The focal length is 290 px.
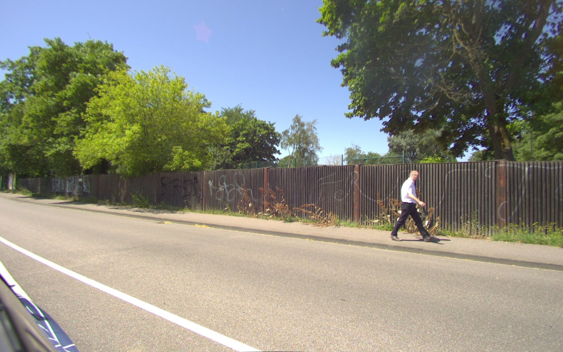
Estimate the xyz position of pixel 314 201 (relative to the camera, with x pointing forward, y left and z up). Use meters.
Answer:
(11.04, -1.40, -0.97)

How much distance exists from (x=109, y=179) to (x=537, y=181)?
75.0ft

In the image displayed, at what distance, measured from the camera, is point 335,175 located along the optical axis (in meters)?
10.6

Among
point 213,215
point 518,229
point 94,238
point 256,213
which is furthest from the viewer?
point 213,215

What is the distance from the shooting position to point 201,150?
59.4 ft

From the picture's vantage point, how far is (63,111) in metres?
21.5

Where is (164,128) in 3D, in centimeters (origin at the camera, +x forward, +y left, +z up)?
(1645, 631, 256)

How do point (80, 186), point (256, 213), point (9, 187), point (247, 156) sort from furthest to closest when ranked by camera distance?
point (247, 156), point (9, 187), point (80, 186), point (256, 213)

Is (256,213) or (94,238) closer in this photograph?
(94,238)

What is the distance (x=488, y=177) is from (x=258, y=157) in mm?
57739

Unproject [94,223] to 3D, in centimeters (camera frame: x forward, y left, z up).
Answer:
(1167, 726, -188)

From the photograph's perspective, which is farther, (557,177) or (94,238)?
(94,238)

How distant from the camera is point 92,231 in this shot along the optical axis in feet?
31.9

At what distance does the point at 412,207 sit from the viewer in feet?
24.5

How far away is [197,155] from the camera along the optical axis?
634 inches

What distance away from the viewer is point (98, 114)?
19066mm

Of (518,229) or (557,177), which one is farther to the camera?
(518,229)

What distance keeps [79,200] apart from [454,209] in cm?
2528

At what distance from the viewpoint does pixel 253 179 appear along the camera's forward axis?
1286 cm

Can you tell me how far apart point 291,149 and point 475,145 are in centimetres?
6052

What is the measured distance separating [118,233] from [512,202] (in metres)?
11.3

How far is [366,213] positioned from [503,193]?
3729 millimetres

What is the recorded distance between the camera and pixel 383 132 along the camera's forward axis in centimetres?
1822
